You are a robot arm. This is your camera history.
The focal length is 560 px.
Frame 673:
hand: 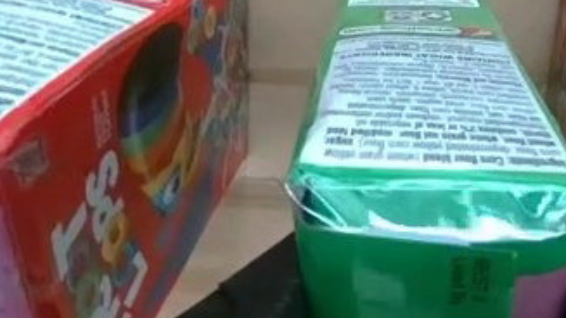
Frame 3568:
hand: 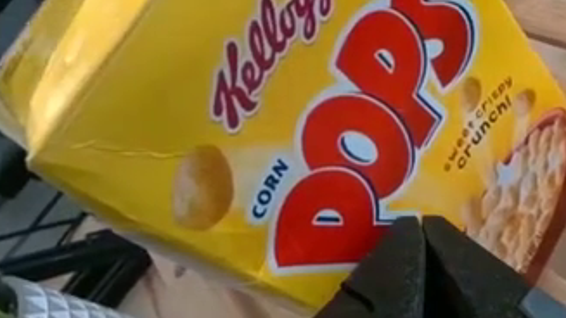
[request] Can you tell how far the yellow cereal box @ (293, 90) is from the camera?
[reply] Approx. 96mm
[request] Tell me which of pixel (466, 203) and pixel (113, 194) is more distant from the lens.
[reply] Pixel (466, 203)
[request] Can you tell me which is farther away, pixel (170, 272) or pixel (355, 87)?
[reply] Pixel (170, 272)
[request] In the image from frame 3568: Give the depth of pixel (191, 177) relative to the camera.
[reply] Approx. 93mm
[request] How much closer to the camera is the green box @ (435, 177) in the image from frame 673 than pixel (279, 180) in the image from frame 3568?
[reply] 31mm
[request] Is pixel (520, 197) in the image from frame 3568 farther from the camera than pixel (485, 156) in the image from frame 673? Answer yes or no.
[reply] Yes
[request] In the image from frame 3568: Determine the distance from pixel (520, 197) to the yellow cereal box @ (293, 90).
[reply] Approx. 67mm
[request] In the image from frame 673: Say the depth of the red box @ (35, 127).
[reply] Approx. 90mm
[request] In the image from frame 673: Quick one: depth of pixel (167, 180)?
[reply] Approx. 143mm
